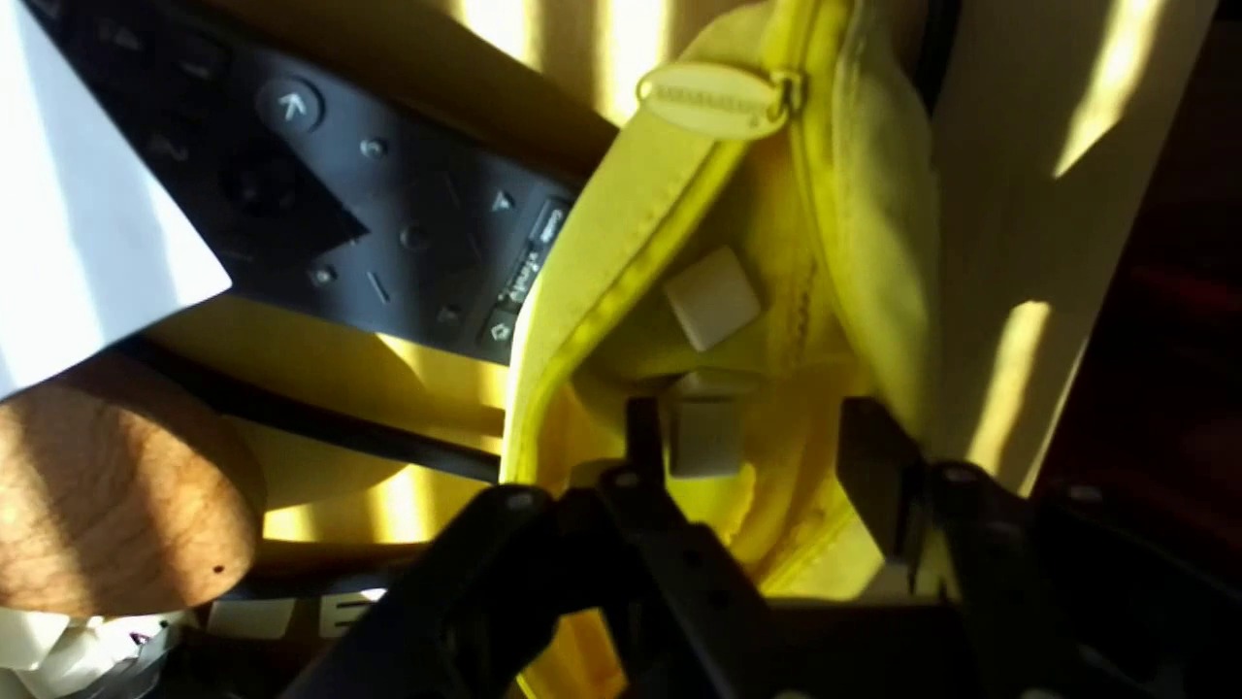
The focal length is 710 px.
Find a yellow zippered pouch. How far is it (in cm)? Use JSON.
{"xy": [769, 158], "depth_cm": 14.0}
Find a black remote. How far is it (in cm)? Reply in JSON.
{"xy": [381, 229], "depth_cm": 13.2}
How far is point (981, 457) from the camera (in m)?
0.266
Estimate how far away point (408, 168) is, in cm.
12.9
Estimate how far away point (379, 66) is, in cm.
13.9
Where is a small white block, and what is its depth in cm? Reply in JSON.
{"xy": [709, 292], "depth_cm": 15.8}
